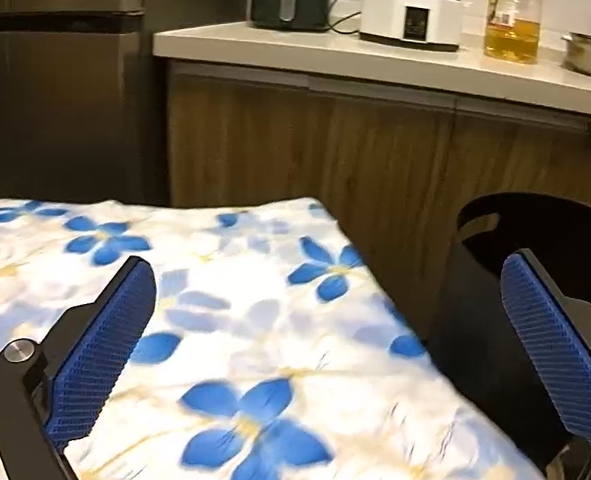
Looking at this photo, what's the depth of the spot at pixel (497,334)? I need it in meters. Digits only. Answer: 0.310
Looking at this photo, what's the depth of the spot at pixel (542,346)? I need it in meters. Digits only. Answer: 0.085
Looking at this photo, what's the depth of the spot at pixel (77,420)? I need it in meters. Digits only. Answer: 0.074
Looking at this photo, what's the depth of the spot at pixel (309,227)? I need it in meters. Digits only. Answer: 0.515
